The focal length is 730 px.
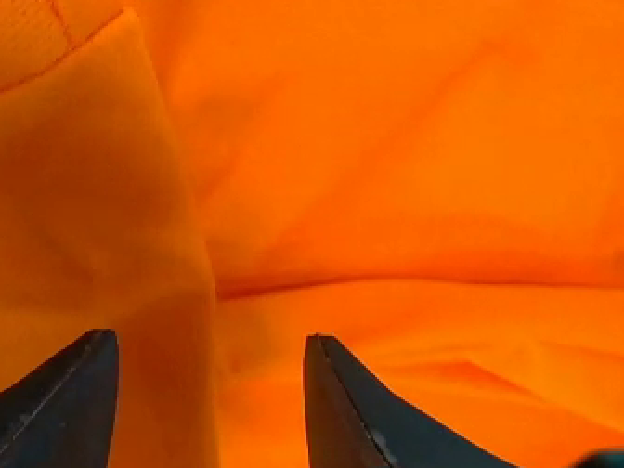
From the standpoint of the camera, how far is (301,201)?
188 mm

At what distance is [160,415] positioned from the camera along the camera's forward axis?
0.493 ft

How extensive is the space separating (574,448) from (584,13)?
5.99 inches

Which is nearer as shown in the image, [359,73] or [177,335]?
[177,335]

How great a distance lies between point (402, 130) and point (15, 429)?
0.431 feet

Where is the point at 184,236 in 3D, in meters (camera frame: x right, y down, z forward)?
(-0.027, 0.001, 0.149)

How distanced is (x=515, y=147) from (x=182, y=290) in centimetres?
11.0

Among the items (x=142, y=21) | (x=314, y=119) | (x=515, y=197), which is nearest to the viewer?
(x=142, y=21)

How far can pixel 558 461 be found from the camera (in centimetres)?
27.0

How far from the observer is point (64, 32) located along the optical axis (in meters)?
0.131

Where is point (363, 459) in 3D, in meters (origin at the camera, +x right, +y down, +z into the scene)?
(0.006, 0.026, 0.083)

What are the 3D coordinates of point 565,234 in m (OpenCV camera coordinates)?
(0.077, 0.001, 0.233)

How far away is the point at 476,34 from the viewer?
0.632 feet

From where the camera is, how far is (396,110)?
0.621 feet

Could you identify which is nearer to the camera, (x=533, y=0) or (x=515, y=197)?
(x=533, y=0)

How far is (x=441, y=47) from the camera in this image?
0.189 metres

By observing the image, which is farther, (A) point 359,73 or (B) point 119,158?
(A) point 359,73

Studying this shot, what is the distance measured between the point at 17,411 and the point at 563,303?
0.174 meters

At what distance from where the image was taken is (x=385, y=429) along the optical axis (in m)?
0.092

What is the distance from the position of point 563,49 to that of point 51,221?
0.146 m

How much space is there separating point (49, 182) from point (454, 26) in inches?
4.28

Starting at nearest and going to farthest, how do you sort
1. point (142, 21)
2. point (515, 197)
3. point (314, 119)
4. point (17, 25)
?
point (17, 25) → point (142, 21) → point (314, 119) → point (515, 197)

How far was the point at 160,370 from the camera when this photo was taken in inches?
5.89
